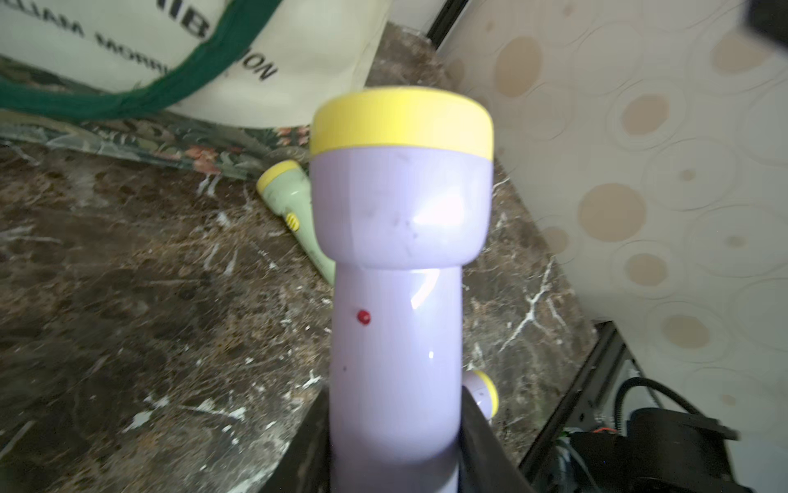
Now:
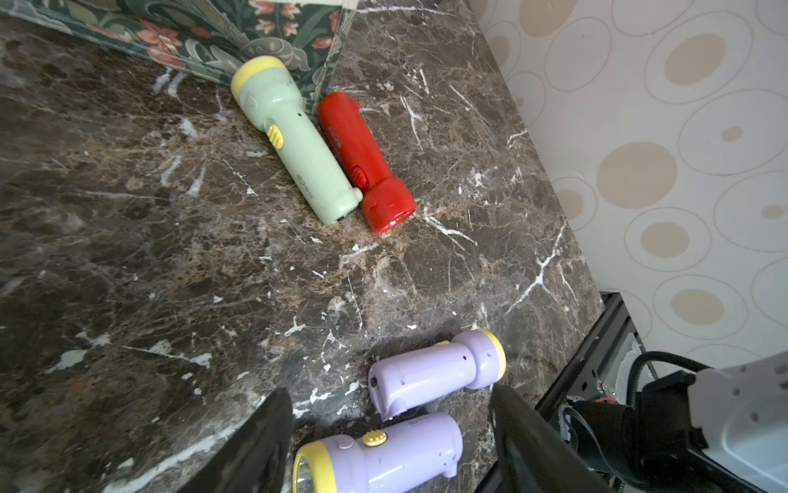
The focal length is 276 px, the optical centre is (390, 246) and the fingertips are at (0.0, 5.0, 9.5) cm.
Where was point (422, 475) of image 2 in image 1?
out of view
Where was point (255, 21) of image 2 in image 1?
[276, 140]
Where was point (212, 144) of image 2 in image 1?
[242, 231]
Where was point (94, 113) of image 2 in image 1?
[155, 219]
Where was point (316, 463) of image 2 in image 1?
out of view
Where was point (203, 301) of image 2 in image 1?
[237, 363]
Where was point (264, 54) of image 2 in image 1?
[283, 158]
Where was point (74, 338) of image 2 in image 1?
[142, 402]
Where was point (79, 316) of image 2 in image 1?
[146, 383]
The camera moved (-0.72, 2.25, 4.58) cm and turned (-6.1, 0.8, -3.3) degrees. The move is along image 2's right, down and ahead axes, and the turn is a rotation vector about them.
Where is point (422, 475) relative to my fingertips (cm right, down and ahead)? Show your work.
In image 1: out of view, so can't triangulate
Estimated depth ≈ 18.8 cm
Right of the camera ≈ 2.2 cm
Down from the camera ≈ 14.6 cm
From the fingertips = (right, down, depth) − fingertips = (2.2, 14.6, 18.8) − (0.0, 5.0, 9.5) = (2.2, 9.6, 9.3) cm
Between the fingers? no
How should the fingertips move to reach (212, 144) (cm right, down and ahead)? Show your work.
In image 1: (242, 231)
Lens distortion: small, but non-square pixels can throw off triangulation
Estimated depth ≈ 20.7 cm
Right of the camera ≈ -13.3 cm
Down from the camera ≈ -7.1 cm
From the fingertips = (right, down, depth) − fingertips = (-13.3, -7.1, 20.7) − (0.0, 5.0, 9.5) = (-13.3, -12.1, 11.2) cm
Between the fingers? no
